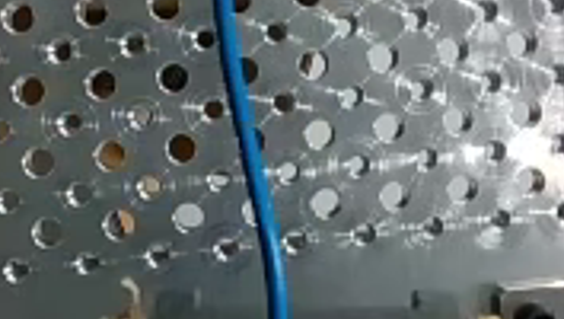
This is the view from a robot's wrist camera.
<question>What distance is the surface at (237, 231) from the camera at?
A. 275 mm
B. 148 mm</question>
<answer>A. 275 mm</answer>
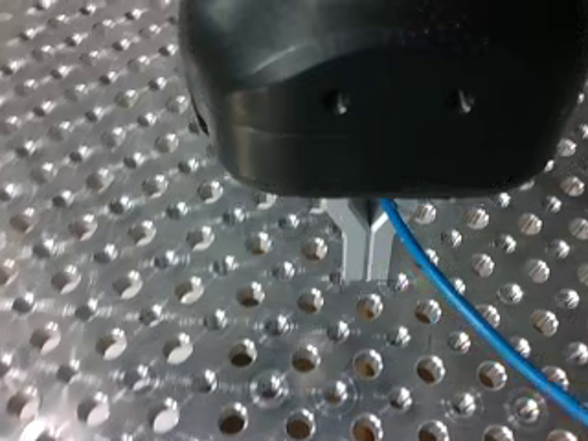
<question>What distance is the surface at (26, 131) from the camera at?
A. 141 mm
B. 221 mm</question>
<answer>B. 221 mm</answer>
